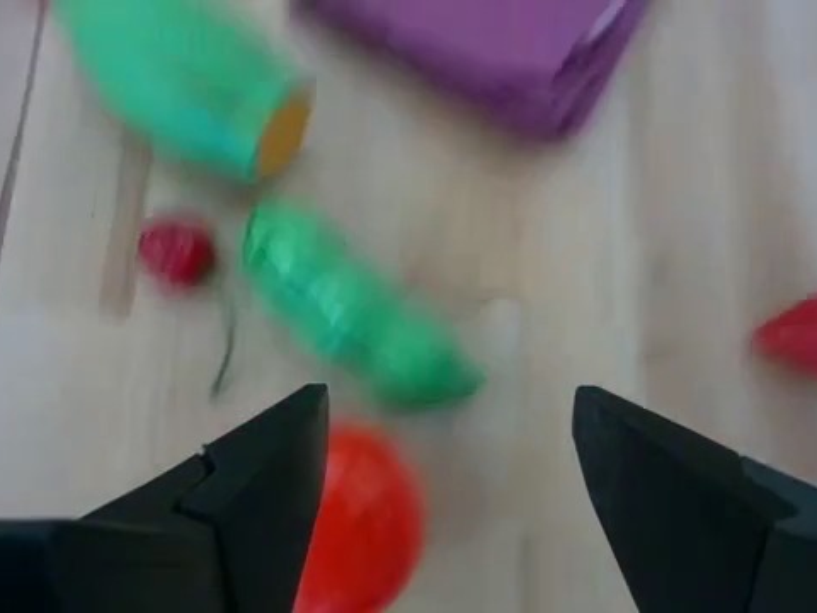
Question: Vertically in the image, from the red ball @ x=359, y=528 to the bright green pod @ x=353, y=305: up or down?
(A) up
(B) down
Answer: (A) up

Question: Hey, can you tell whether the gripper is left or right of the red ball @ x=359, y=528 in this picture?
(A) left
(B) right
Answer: (B) right

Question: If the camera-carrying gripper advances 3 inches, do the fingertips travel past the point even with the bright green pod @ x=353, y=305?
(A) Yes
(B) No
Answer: (A) Yes

